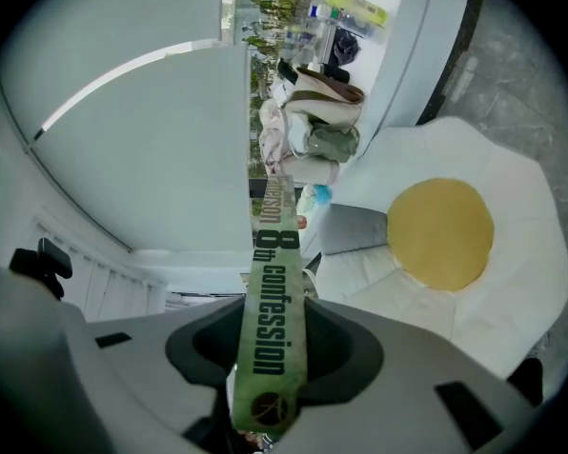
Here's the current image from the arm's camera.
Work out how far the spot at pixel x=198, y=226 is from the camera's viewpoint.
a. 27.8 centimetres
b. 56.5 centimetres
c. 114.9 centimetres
c
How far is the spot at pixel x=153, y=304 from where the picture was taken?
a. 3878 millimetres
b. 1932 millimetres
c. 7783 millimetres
b
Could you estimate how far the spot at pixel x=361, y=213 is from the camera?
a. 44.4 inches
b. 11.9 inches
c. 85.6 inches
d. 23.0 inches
d
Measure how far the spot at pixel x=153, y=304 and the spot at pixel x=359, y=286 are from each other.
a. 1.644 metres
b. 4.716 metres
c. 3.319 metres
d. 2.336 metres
c
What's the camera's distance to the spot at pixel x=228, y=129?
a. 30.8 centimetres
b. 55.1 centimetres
b
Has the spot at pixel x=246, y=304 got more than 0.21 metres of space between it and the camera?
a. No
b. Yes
a
